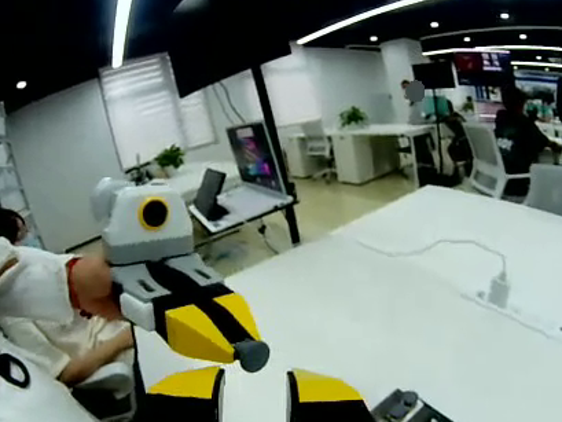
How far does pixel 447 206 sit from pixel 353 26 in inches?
214.58

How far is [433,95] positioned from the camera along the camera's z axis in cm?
321.4

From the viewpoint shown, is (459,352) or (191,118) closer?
(459,352)

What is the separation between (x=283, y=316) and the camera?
535 mm

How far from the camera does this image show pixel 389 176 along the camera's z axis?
4270 millimetres

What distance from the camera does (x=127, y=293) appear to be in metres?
0.177

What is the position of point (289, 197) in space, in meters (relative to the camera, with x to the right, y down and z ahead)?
(0.026, -0.042, 0.894)

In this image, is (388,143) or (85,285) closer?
(85,285)

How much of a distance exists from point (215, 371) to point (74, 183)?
4476mm

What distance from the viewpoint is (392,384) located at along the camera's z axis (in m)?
0.339

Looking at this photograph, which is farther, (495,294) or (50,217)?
(50,217)

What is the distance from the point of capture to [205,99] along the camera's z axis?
4.410 meters

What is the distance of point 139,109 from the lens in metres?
3.871

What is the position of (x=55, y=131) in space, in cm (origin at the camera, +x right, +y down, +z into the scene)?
(-320.7, -124.2, 318.3)

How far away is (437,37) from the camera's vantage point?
4818 mm

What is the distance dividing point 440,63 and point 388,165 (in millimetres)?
1797

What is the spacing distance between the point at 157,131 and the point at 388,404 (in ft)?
14.869

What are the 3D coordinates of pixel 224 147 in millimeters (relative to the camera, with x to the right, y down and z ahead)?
(-914, -1054, 4685)

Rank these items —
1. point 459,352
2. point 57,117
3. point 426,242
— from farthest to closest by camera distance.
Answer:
1. point 57,117
2. point 426,242
3. point 459,352

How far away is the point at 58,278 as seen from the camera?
0.235 m

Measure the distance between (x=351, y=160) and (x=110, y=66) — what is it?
3846 mm

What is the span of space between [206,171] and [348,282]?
2.110ft

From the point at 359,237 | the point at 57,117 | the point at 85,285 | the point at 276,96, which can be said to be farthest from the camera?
the point at 276,96
